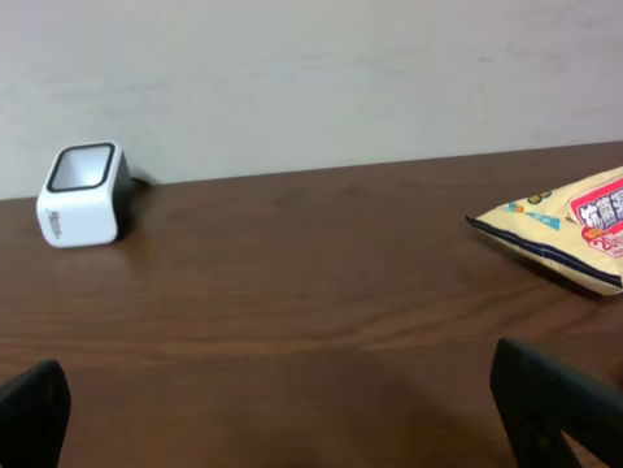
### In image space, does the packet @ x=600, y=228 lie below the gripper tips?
No.

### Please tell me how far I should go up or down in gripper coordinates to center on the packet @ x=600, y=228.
Go 2.9 inches down.

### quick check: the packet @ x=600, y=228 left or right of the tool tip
From what I can see, right.

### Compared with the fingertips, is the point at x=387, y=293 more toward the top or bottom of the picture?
The point at x=387, y=293 is closer to the top edge than the fingertips.

